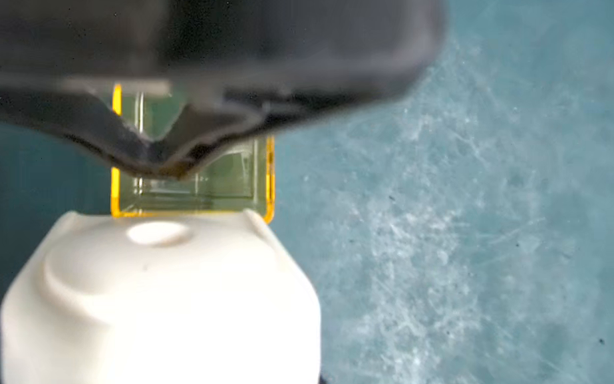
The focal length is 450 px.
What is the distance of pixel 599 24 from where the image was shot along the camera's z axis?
167 mm

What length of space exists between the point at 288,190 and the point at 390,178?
1.25 inches

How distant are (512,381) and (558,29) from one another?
101mm

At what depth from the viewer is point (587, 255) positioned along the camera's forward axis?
0.17m

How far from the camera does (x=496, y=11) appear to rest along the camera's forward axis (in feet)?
0.53

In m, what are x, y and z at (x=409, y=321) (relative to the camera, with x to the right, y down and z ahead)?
(0.028, 0.036, 0.157)

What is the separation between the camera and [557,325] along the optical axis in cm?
16.5

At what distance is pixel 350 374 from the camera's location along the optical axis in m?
0.15

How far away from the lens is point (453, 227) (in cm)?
15.9

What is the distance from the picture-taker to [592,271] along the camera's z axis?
0.547 ft

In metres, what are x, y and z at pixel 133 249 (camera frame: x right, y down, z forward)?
(-0.029, 0.009, 0.072)

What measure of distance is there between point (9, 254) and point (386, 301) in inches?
4.79

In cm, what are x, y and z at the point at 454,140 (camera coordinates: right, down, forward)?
(4.3, -1.6, 15.9)

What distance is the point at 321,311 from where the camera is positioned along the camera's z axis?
152mm

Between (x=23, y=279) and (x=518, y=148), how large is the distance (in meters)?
0.15

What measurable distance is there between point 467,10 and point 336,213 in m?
0.07

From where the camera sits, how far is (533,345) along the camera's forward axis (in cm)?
16.4

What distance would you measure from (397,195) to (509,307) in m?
0.04
